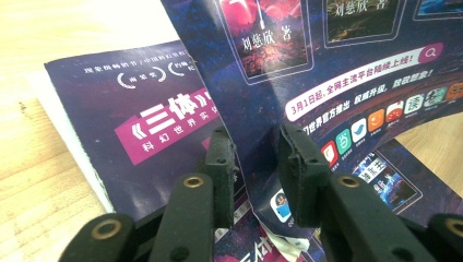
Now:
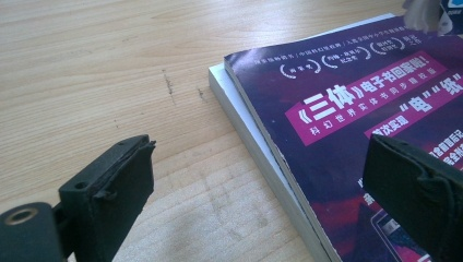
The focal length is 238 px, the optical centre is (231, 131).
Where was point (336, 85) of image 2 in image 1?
[180, 94]
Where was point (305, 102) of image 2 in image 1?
[141, 114]
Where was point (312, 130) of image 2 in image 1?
[145, 146]
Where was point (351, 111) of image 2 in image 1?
[191, 121]
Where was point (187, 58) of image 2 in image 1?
[7, 62]
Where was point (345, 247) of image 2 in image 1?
out of view
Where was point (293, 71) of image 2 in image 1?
[133, 80]
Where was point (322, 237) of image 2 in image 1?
out of view
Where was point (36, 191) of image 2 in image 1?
out of view
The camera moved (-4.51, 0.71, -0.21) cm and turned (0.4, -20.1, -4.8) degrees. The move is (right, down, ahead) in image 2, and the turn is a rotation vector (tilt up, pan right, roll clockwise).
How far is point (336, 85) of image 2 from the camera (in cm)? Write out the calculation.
Same point in image 1: (180, 94)
Lens distortion: small
Without the rotation = (180, 94) rotated by (-0.4, 20.1, 4.8) degrees = (268, 96)
Disparity in x = 268 - 336 = -68 px
Pixels from centre = 268 - 231 = 37 px
Depth = (focal length * move right - pixels from centre * move ahead) / disparity = (238 * (-4.51) - 37 * (-0.21)) / (-68) = (-1073.38 - (-7.77)) / (-68) = -1065.61 / (-68) = 15.7 cm
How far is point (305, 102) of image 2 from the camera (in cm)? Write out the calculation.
Same point in image 1: (141, 114)
Lens distortion: small
Without the rotation = (141, 114) rotated by (-0.4, 20.1, 4.8) degrees = (230, 113)
Disparity in x = 230 - 305 = -75 px
Pixels from centre = 230 - 231 = -1 px
Depth = (focal length * move right - pixels from centre * move ahead) / disparity = (238 * (-4.51) - (-1) * (-0.21)) / (-75) = (-1073.38 - 0.21) / (-75) = -1073.59 / (-75) = 14.3 cm
